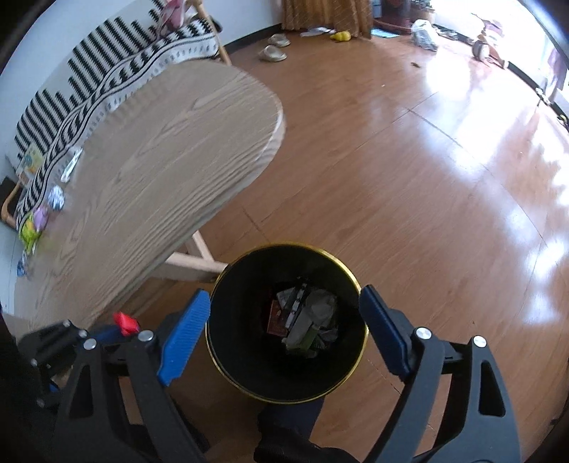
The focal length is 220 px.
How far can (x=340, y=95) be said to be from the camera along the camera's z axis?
82.6cm

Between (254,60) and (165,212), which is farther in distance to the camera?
(254,60)

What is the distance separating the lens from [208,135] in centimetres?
18.8

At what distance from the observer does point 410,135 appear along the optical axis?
66.7 centimetres

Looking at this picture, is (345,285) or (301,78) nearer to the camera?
(345,285)

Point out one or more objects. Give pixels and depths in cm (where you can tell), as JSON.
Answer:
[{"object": "striped sofa", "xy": [107, 64]}, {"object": "crumpled white paper", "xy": [315, 310], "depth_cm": 44.4}, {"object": "wooden table", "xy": [149, 185], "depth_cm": 18.1}]

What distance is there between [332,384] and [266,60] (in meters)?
1.660

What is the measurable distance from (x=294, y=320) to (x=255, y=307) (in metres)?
0.094

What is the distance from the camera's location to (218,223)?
0.684 meters

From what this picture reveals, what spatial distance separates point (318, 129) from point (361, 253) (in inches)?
19.48

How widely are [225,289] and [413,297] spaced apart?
453 mm

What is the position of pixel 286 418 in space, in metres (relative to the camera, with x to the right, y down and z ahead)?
(0.001, 0.387, 0.335)

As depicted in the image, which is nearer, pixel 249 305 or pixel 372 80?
pixel 249 305

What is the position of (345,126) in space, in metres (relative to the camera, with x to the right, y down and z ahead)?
(0.226, -0.403, 0.738)

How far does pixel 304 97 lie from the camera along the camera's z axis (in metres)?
0.862

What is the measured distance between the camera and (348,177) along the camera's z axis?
649mm

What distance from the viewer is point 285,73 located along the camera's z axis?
3.290ft

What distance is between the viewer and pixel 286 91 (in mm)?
911
